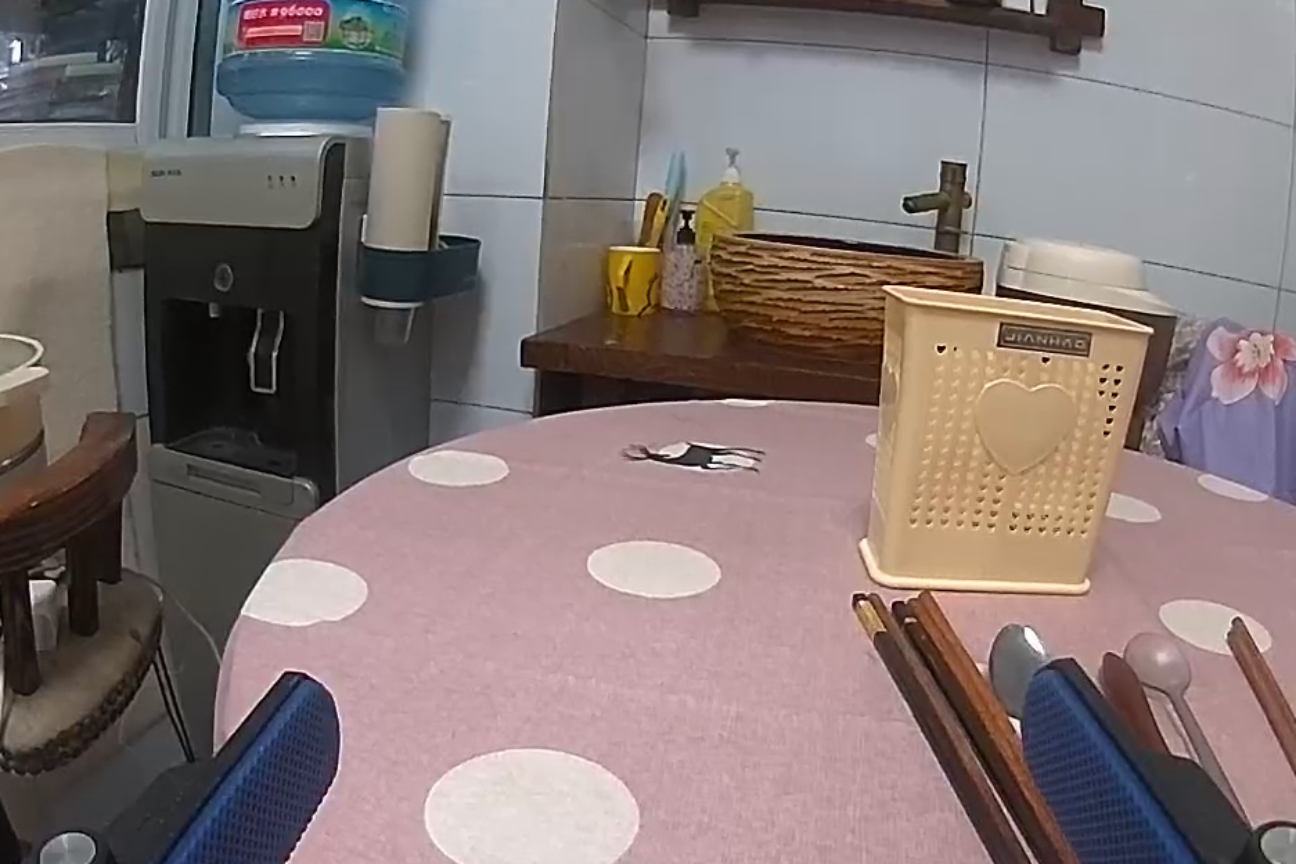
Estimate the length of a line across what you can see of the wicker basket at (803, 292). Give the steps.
Physical size ≈ 13.9 cm
Opposite edges: (837, 352), (850, 242)
Apparent size = √((850 - 837)² + (352 - 242)²) = 111 px
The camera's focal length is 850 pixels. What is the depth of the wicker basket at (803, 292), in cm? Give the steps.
Depth = focal length × physical size / apparent size = 850 × 13.9 / 111 = 106.4 cm
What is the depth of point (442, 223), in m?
1.138
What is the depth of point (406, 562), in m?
0.429
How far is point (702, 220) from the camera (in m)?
1.373
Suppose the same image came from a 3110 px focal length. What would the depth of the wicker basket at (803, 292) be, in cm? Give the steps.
Depth = focal length × physical size / apparent size = 3110 × 13.9 / 111 = 389.5 cm
